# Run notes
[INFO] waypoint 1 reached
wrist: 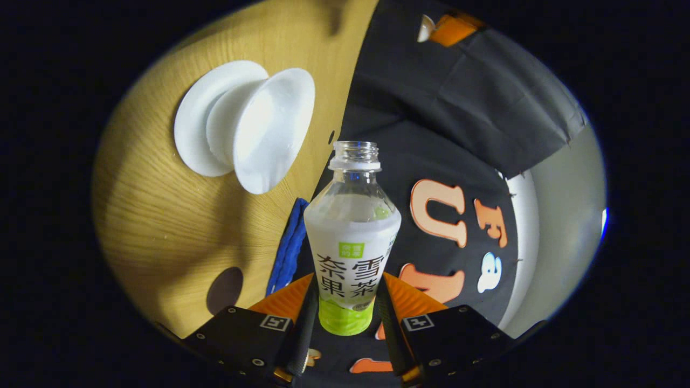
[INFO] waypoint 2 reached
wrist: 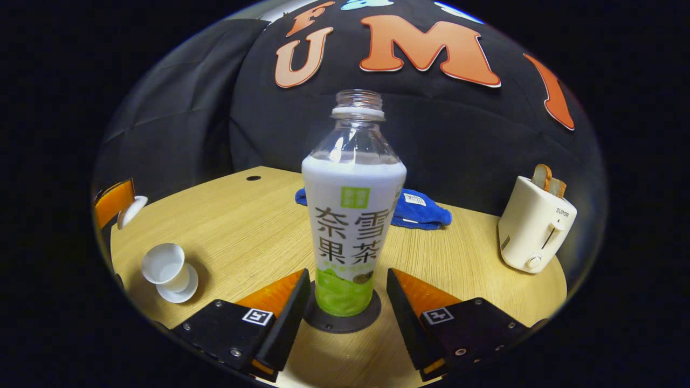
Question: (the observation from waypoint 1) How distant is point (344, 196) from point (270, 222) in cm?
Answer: 22.2cm.

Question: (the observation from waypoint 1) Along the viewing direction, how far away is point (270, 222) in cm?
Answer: 26.7cm.

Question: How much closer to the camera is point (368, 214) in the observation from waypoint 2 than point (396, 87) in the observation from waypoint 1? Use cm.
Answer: 57.3cm.

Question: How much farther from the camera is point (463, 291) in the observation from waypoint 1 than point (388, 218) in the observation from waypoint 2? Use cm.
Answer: 40.0cm.

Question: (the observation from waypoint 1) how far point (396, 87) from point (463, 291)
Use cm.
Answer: 110.6cm.

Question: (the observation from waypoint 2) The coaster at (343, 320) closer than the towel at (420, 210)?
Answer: Yes.

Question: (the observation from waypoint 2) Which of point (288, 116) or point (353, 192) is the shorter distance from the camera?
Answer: Point (353, 192).

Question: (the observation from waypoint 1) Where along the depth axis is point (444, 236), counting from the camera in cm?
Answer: 59.9cm.

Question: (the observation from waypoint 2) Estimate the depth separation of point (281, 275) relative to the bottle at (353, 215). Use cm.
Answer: 11.3cm.

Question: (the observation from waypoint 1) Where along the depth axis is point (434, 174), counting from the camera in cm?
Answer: 74.1cm.

